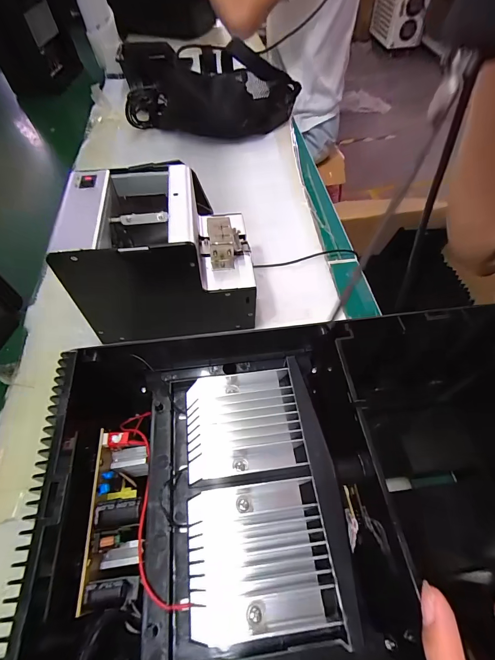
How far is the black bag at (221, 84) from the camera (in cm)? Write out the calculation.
Endpoints: (127, 94), (299, 92)
Real size ≈ 34.2 cm
Apparent size = sqrt((299 - 127)^2 + (94 - 92)^2) = 172 px
Focal length ≈ 320 px
Distance from the camera = focal length * real size / apparent size = 320 * 34.2 / 172 = 63.6 cm
